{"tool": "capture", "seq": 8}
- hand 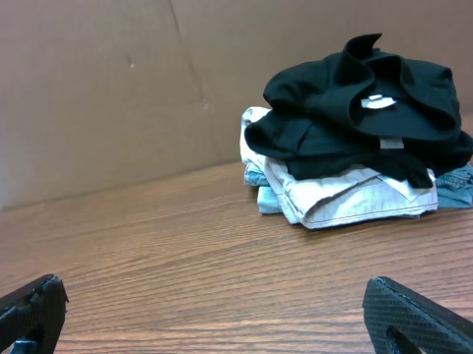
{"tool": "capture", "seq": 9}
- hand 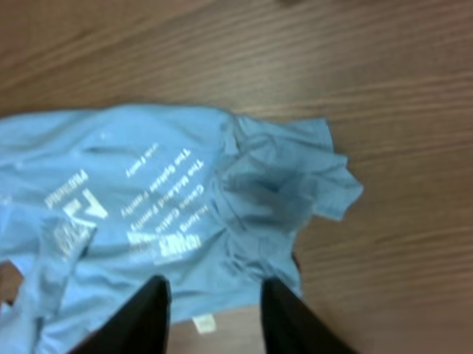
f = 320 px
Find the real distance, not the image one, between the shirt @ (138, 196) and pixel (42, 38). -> 218 mm.
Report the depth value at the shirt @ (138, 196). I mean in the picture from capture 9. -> 376 mm.
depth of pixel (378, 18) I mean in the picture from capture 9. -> 334 mm.
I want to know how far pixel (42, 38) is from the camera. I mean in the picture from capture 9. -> 357 mm.
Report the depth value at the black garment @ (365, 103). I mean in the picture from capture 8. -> 342 mm.
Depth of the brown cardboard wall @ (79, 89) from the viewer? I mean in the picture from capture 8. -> 576 mm.
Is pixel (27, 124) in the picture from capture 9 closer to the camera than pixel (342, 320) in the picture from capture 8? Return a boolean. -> False
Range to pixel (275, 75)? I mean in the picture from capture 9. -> 348 mm.
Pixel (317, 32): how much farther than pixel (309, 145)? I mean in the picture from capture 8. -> 154 mm.
